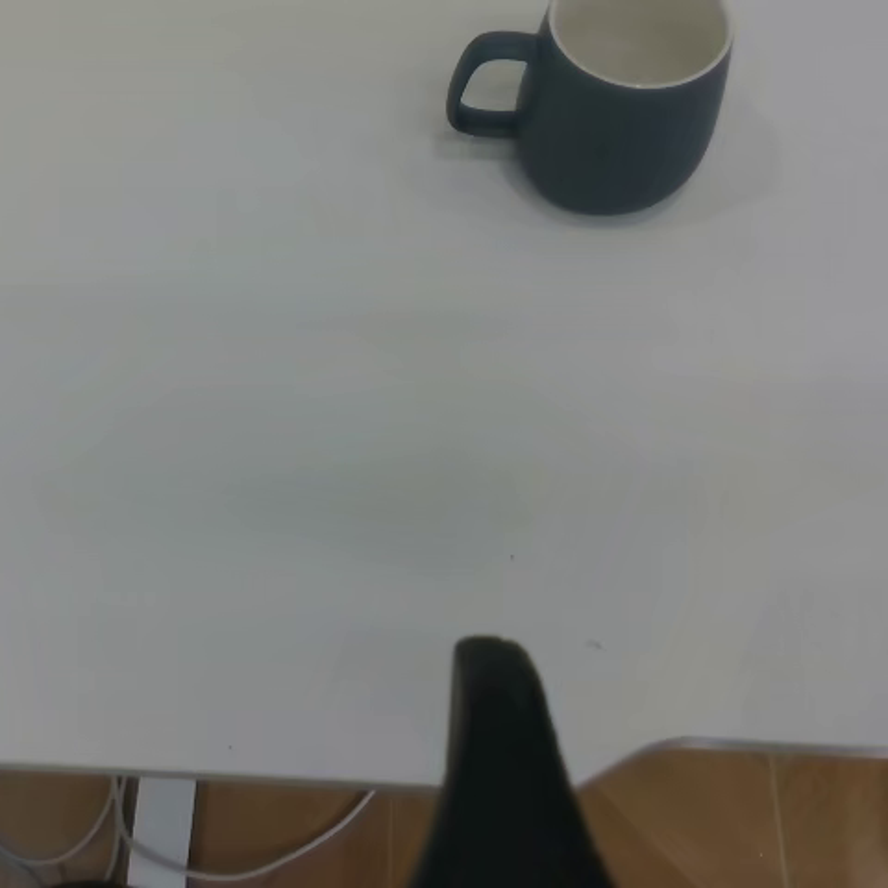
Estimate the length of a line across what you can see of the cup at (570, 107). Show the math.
True size ≈ 12.4 cm
Opposite edges: (448, 107), (718, 107)
Size in the image = 718 - 448 = 270 px
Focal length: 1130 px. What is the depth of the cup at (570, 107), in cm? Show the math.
Depth = focal length × true size / size in the image = 1130 × 12.4 / 270 = 51.9 cm
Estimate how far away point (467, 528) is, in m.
0.479
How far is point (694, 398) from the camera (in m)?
0.505
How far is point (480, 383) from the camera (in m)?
0.511
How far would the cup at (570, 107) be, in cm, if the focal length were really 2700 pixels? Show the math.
Depth = focal length × true size / size in the image = 2700 × 12.4 / 270 = 124.0 cm
